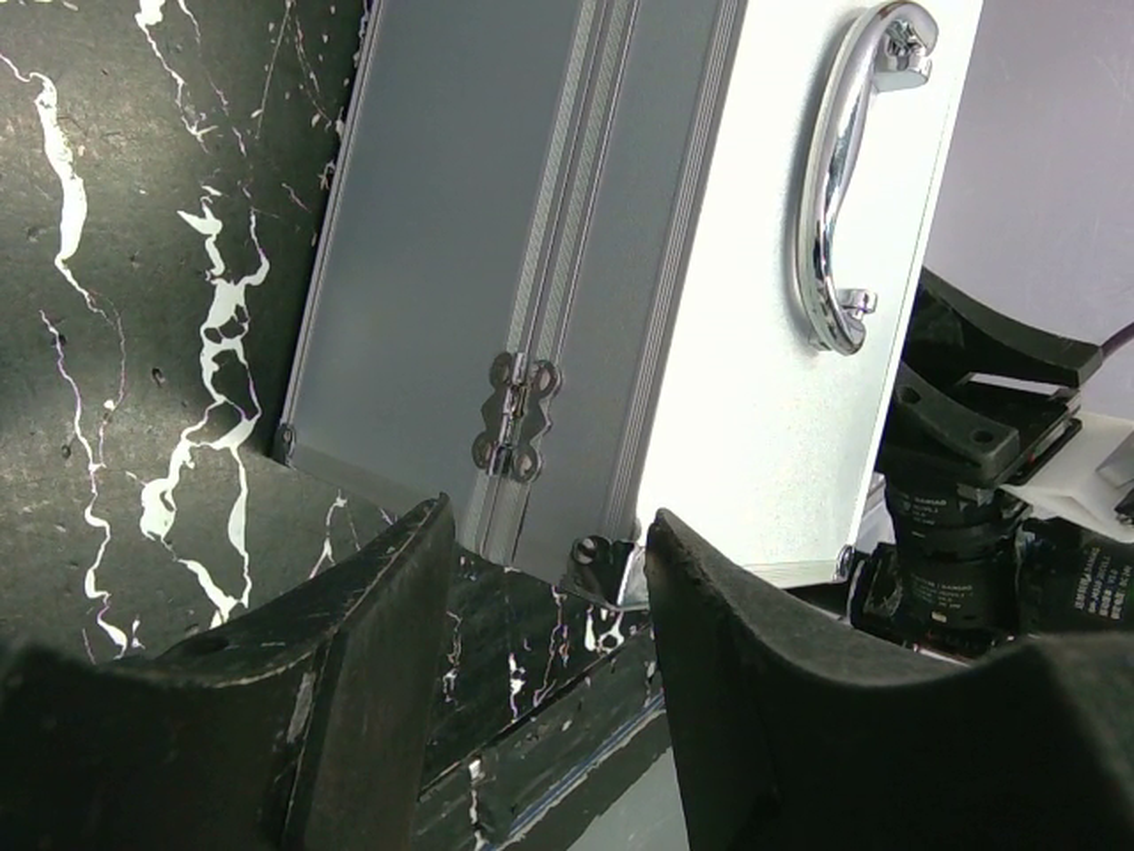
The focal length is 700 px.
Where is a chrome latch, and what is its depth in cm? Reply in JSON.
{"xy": [525, 385], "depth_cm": 16.3}
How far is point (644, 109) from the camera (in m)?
0.15
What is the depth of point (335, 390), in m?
0.21
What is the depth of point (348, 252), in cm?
22.0
